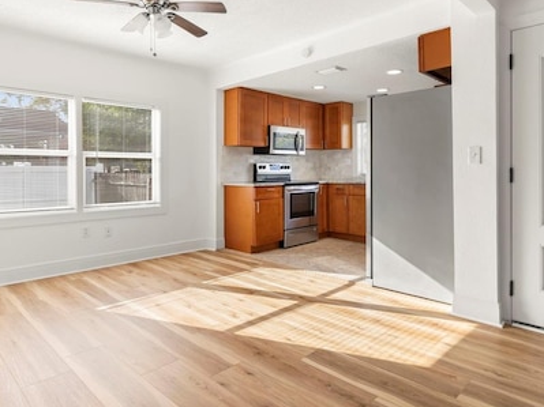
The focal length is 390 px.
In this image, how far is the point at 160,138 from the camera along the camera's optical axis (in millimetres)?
4957

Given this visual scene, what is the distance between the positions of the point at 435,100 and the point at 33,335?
345 centimetres

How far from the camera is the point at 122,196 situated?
481 centimetres

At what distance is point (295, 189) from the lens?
18.6ft

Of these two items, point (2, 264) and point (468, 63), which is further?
point (2, 264)

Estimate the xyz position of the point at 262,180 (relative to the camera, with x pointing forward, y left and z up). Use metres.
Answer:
(5.95, 0.14, 0.37)

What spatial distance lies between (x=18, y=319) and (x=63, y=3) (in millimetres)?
2490

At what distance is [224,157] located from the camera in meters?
5.50

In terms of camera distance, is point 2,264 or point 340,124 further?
point 340,124

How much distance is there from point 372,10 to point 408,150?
1245 millimetres

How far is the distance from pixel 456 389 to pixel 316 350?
0.78m

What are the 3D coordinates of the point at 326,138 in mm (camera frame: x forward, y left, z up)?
(6694, -953, 1148)

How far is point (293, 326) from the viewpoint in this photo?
282 cm

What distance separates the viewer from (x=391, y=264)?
141 inches

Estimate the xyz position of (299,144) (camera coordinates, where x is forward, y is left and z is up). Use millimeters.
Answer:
(6177, -442, 948)

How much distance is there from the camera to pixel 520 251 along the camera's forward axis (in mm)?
2692

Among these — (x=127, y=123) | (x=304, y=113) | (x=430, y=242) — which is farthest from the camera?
(x=304, y=113)

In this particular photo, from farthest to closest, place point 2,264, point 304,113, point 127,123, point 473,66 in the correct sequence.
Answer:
point 304,113 → point 127,123 → point 2,264 → point 473,66

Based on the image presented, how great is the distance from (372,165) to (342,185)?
257 centimetres

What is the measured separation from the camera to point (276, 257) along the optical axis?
4989 millimetres

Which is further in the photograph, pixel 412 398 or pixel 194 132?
pixel 194 132

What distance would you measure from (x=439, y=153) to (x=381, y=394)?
2.00 meters

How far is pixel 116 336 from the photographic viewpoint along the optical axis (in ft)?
8.81
